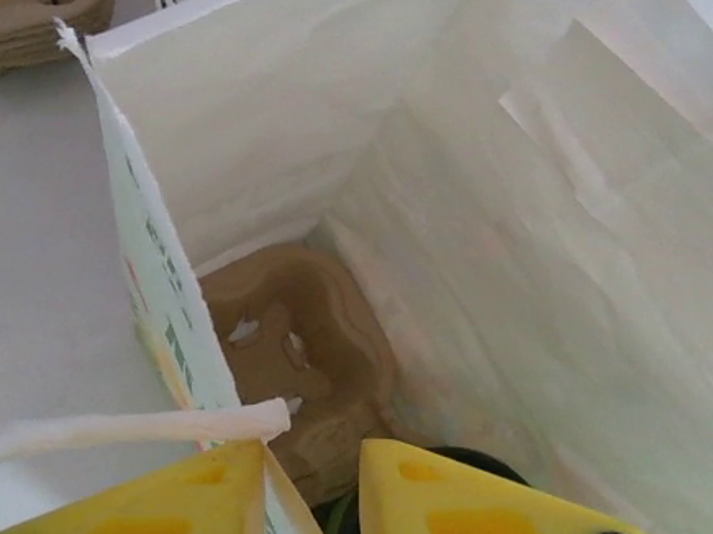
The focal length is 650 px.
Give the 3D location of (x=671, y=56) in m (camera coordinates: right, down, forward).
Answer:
(0.070, -0.047, 0.146)

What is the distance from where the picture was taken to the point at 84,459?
0.313m

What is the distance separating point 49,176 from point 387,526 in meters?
0.339

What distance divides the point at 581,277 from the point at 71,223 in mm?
270

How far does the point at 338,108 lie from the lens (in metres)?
0.218

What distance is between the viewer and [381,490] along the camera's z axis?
77 millimetres

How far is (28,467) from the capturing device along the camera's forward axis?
0.305 meters

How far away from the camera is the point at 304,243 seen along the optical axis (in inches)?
13.42

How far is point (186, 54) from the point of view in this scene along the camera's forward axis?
0.501ft

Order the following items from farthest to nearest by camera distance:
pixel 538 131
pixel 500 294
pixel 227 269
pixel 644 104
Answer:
pixel 227 269, pixel 500 294, pixel 538 131, pixel 644 104

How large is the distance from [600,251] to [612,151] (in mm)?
32

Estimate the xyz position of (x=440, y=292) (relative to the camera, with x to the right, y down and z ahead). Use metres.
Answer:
(0.035, 0.010, 0.278)

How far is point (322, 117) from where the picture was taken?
0.218 metres

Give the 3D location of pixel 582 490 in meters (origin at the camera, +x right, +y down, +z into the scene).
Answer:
(0.083, 0.083, 0.250)

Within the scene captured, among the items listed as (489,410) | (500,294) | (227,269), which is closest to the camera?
(500,294)

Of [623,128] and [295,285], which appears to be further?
[295,285]

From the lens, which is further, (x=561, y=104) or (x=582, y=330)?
(x=582, y=330)

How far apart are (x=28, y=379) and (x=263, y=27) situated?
243 mm

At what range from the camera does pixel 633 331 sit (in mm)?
189

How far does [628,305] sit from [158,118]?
14.1 centimetres

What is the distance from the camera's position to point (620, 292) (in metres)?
0.187

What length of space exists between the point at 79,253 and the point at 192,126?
19.0cm

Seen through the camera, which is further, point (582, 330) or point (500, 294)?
point (500, 294)
